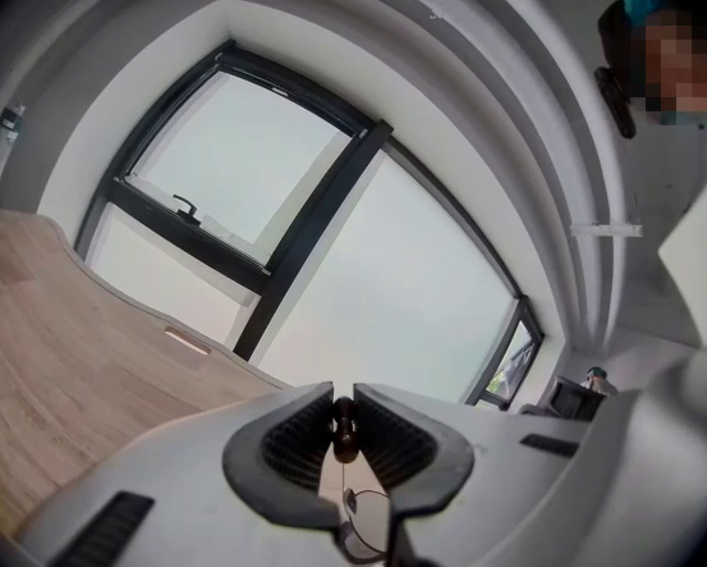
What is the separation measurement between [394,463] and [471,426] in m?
0.04

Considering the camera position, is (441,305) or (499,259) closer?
(441,305)

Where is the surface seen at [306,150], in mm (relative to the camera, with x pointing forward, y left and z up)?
(742, 201, 589)

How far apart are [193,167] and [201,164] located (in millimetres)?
35

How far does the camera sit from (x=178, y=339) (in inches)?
12.45

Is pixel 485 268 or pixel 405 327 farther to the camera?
pixel 485 268

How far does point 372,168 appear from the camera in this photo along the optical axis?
2.851 feet

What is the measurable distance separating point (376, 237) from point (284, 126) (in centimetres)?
66.8

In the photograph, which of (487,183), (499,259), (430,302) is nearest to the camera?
(487,183)

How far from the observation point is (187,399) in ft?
0.69

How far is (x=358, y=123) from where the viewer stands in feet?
2.46

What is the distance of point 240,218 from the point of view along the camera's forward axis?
0.70 m

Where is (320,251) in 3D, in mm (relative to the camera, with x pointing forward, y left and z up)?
(827, 144, 140)

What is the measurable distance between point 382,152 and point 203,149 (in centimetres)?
83.7

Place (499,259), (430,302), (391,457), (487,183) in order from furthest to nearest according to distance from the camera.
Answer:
(499,259) > (430,302) > (487,183) > (391,457)

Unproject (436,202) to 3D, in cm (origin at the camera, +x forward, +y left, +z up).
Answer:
(102.3, -47.6, 46.0)

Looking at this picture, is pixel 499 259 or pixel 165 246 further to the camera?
pixel 499 259

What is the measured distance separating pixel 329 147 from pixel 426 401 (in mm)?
977

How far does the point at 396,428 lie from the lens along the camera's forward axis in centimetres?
6.1

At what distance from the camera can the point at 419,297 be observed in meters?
1.04

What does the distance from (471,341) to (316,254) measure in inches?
48.51

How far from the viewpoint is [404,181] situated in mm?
940

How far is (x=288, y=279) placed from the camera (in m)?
0.70
